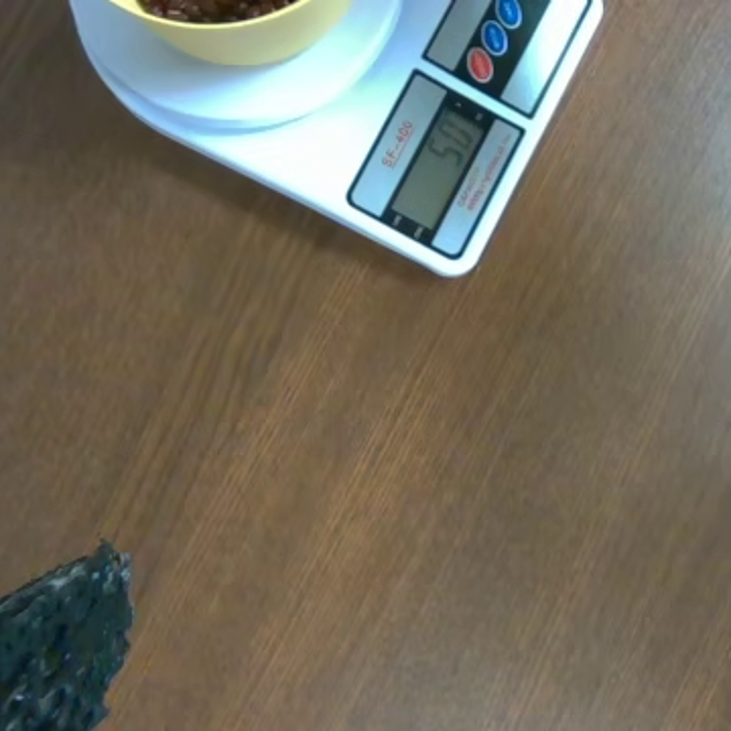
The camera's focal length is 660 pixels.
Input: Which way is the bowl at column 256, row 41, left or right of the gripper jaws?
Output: left
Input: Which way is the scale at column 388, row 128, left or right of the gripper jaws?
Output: left
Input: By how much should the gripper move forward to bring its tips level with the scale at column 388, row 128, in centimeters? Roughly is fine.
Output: about 23 centimeters
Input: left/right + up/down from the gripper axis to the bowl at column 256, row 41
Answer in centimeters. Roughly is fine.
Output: 7 centimeters left; 7 centimeters up
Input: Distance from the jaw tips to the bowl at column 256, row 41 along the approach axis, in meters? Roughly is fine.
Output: about 0.20 meters
